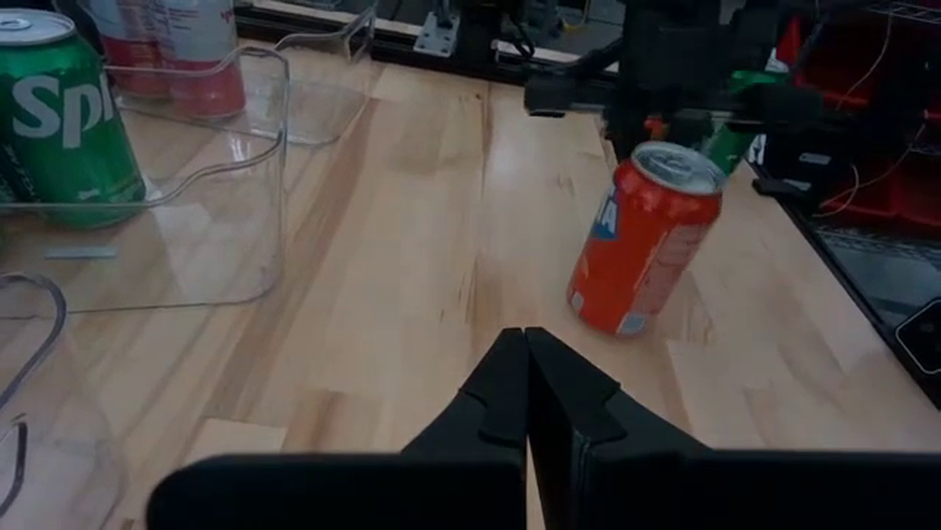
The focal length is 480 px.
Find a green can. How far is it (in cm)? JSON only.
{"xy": [69, 162], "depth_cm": 28.9}
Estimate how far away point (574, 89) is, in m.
0.323
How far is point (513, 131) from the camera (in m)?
0.553
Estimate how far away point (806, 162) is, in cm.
70.1
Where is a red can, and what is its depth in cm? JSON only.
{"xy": [657, 214], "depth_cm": 26.5}
